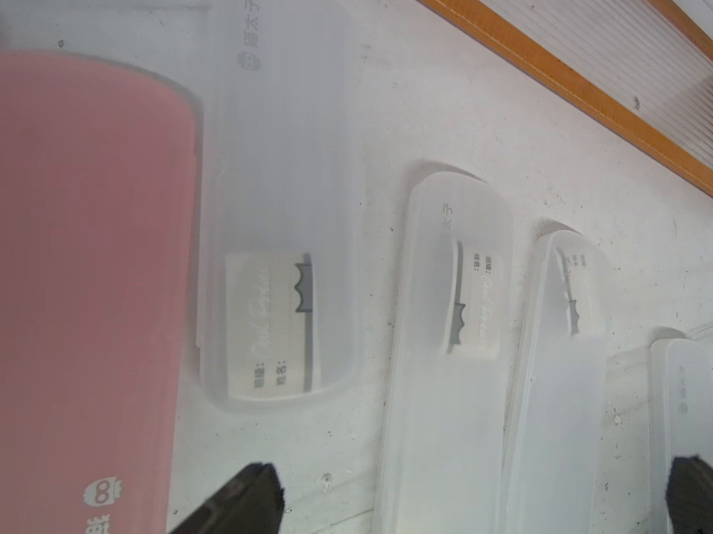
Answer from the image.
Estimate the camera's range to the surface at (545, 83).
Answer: 11.6 in
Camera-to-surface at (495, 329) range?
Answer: 10.7 in
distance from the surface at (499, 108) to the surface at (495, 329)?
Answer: 6.2 in
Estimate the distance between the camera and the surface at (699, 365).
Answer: 13.9 in
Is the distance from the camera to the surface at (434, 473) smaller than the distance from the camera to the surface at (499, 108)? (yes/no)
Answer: yes
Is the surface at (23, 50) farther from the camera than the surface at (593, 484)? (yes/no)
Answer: no
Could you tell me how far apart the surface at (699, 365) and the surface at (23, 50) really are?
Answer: 20.9 in
